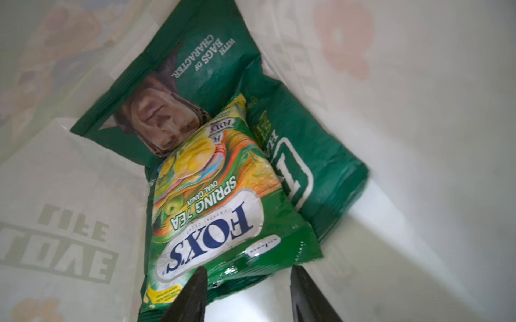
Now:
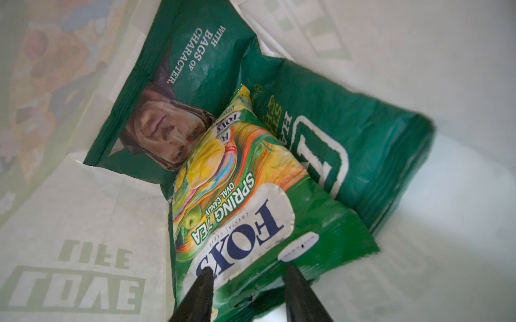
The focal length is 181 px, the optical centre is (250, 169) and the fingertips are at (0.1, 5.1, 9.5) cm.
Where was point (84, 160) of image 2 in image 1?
[71, 127]
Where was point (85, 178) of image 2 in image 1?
[70, 146]
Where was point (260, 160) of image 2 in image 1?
[244, 166]
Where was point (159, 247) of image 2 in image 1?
[135, 225]
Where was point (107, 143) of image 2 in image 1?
[99, 117]
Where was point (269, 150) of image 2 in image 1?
[254, 160]
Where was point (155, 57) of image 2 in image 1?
[164, 49]
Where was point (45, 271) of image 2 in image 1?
[24, 230]
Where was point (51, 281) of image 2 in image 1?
[29, 241]
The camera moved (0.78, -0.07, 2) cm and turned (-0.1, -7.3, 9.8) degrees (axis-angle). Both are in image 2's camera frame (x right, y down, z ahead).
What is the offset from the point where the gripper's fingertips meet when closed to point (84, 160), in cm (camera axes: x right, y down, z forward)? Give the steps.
Match in image 1: (71, 127)
Lens distortion: small
Without the rotation = (71, 127) rotated by (0.1, 7.3, -9.8) degrees = (108, 157)
Shift in x = 108 - 84 = 24 px
Pixels from centre = 108 - 250 = -142 px
Depth = (focal length * move right - pixels from centre * move ahead) / shift = (181 * 0.78 - (-142) * 2) / 24 = (141.18 - (-284)) / 24 = 425.18 / 24 = 17.7 cm
Right of the camera = (x - centre x) * depth / focal length = (84 - 250) * 17.7 / 181 = -16.2 cm
Down from the camera = (y - centre y) * depth / focal length = (160 - 169) * 17.7 / 181 = -0.9 cm
Offset = (right, down, depth) - fingertips = (-16.2, -0.9, 17.7) - (0.1, 5.1, 9.5) = (-16.3, -6.0, 8.2) cm
Between the fingers? no
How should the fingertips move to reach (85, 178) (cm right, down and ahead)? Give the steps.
Match in image 1: (70, 146)
Lens distortion: small
Without the rotation = (70, 146) rotated by (0.1, 7.3, -9.8) degrees = (110, 174)
Shift in x = 110 - 85 = 25 px
Pixels from centre = 110 - 250 = -140 px
Depth = (focal length * move right - pixels from centre * move ahead) / shift = (181 * 0.78 - (-140) * 2) / 25 = (141.18 - (-280)) / 25 = 421.18 / 25 = 16.8 cm
Right of the camera = (x - centre x) * depth / focal length = (85 - 250) * 16.8 / 181 = -15.3 cm
Down from the camera = (y - centre y) * depth / focal length = (178 - 169) * 16.8 / 181 = 0.8 cm
Offset = (right, down, depth) - fingertips = (-15.3, 0.8, 16.8) - (0.1, 5.1, 9.5) = (-15.4, -4.3, 7.3) cm
Between the fingers? no
